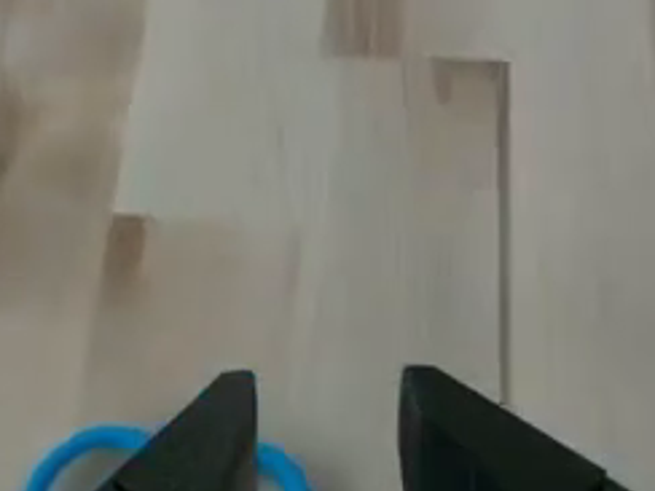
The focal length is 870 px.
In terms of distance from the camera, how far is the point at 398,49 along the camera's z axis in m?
0.21

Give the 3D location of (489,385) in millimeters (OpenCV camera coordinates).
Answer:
(32, 28, 178)

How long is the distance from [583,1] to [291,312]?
104 mm

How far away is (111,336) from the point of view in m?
0.18

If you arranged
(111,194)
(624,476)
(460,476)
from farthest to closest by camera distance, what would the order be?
(111,194) > (624,476) > (460,476)

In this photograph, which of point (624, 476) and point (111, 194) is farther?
point (111, 194)

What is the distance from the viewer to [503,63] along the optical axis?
0.683 ft

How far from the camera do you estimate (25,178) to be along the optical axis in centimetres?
20.0

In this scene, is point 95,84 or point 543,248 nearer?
point 543,248

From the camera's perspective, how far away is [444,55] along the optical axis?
8.24 inches

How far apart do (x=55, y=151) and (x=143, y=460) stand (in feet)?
0.46

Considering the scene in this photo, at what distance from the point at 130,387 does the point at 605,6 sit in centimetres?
14.2

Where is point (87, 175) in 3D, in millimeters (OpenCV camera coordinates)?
(-56, -16, 199)

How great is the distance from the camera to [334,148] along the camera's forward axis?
7.89 inches

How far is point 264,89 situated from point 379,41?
0.099 feet

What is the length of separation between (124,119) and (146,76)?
0.042 feet

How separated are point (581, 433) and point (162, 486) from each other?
12.1 cm

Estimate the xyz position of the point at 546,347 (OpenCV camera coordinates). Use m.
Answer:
(0.044, 0.021, 0.181)

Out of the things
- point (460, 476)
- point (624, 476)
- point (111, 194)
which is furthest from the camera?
point (111, 194)

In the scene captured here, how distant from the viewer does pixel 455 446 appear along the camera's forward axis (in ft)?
0.28

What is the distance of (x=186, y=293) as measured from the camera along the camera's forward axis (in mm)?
188

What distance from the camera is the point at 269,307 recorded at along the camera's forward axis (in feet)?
0.61

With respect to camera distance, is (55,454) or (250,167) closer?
(55,454)
